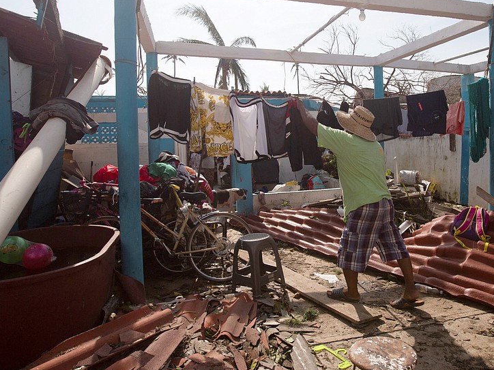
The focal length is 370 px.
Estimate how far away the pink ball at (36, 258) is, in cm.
334.4
